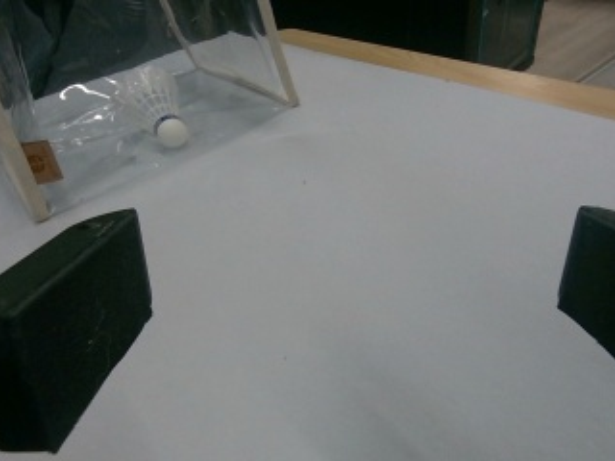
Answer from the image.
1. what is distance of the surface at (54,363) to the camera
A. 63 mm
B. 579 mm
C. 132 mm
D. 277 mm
A.
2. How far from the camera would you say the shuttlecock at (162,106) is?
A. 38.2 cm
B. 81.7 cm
A.
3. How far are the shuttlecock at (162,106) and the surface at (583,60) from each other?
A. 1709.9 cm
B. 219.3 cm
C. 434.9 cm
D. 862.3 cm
B.
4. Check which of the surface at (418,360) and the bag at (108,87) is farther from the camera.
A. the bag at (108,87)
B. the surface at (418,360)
A.
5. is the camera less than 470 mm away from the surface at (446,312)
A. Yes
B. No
A.
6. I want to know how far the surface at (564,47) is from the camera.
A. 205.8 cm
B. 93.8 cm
A.
